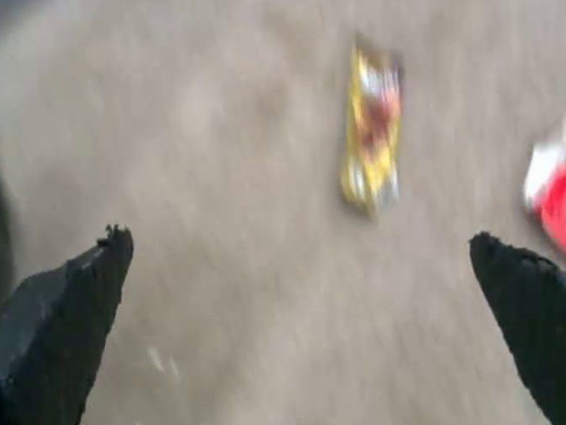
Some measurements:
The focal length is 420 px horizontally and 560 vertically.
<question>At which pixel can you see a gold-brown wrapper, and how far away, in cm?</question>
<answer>(372,136), 51.5 cm</answer>
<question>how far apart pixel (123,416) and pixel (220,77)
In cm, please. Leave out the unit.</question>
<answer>34.9</answer>
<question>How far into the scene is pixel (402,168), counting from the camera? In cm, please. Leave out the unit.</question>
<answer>51.1</answer>
